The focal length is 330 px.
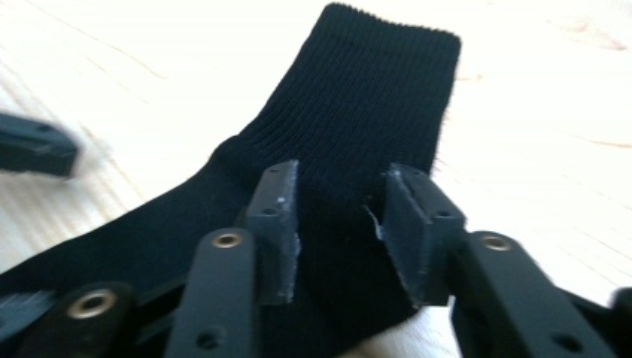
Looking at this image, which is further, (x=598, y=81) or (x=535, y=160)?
(x=598, y=81)

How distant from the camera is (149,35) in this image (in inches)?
6.87

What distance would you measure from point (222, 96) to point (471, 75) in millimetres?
119

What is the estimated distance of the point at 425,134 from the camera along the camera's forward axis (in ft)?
0.439

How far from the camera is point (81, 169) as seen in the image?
133 mm

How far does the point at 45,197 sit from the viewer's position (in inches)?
4.99

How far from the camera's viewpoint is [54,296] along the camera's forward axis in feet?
0.295

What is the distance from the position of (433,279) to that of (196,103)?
0.413ft

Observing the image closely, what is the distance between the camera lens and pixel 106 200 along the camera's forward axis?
0.412 ft

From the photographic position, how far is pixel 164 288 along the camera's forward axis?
0.207 feet

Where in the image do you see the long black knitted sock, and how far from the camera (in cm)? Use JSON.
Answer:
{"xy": [351, 142], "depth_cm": 12.0}

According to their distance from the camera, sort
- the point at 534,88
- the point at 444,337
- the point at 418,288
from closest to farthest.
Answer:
the point at 418,288, the point at 444,337, the point at 534,88

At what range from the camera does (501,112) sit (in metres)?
0.143

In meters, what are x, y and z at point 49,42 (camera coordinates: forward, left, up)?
(0.173, 0.143, 0.073)

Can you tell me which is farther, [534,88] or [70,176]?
[534,88]

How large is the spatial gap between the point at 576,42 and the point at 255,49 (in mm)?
164

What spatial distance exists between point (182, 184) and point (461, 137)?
0.116 meters

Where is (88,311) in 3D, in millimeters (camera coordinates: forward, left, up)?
(54, 38, -22)
